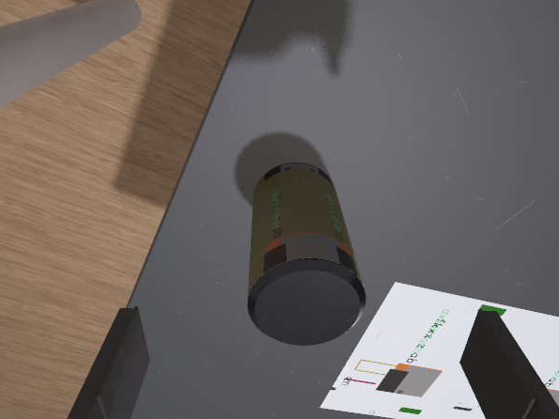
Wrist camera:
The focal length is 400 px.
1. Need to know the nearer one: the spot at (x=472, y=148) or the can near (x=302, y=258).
the can near (x=302, y=258)
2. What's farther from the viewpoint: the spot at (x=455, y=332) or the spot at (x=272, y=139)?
the spot at (x=455, y=332)
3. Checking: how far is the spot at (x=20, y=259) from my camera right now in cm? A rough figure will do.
152 cm
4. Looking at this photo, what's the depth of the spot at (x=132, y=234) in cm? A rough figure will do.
147 cm
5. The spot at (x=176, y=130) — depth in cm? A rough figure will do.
126 cm
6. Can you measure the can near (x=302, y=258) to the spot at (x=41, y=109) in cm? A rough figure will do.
128 cm
